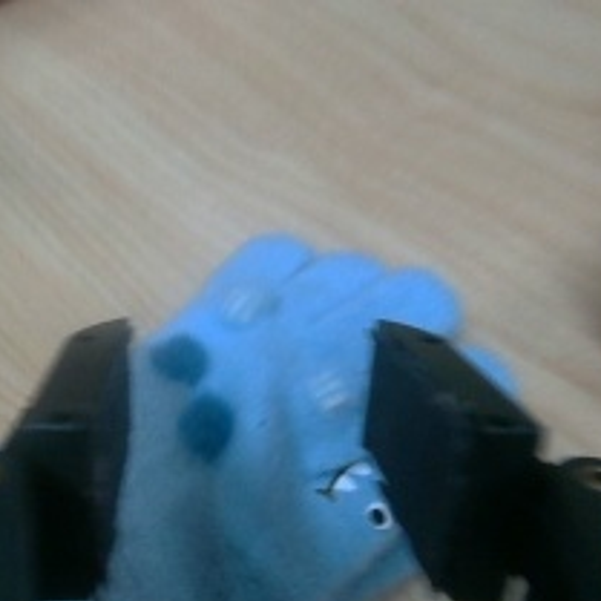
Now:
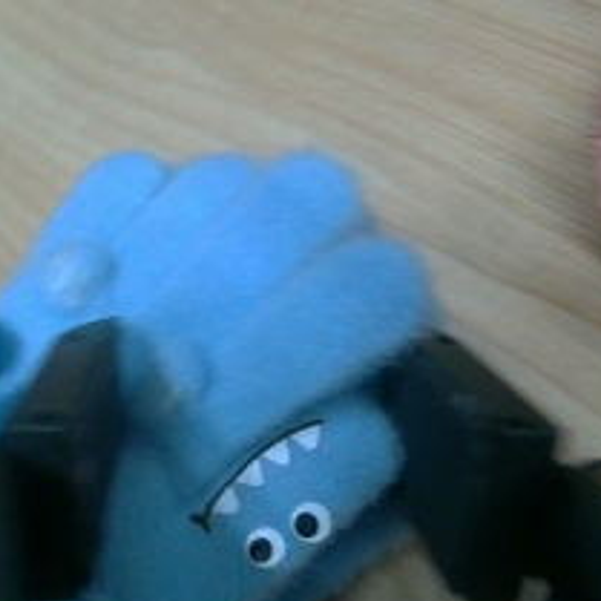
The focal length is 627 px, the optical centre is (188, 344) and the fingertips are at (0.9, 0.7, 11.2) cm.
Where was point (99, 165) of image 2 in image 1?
[256, 239]
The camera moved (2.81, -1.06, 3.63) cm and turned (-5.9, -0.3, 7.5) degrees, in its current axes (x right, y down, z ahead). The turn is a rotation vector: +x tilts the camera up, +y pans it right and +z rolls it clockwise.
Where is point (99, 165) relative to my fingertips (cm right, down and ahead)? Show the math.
In image 1: (256, 239)
Lens distortion: small
Corrected for the turn = (256, 239) rotated by (5.9, 0.3, -7.5) degrees = (242, 163)
Parallax in x = 242 - 99 = 143 px
Pixels from centre = 242 - 188 = 54 px
Depth = (focal length × move right - pixels from centre × move ahead) / parallax = (627 × 2.81 - 54 × 3.63) / 143 = (1761.87 - 196.02) / 143 = 1565.85 / 143 = 10.9 cm
Right of the camera = (x - centre x) × depth / focal length = (99 - 188) × 10.9 / 627 = -1.5 cm
Down from the camera = (y - centre y) × depth / focal length = (165 - 344) × 10.9 / 627 = -3.1 cm
Offset = (right, down, depth) - fingertips = (-1.5, -3.1, 10.9) - (0.9, 0.7, 11.2) = (-2.4, -3.8, -0.3) cm
Between the fingers? no
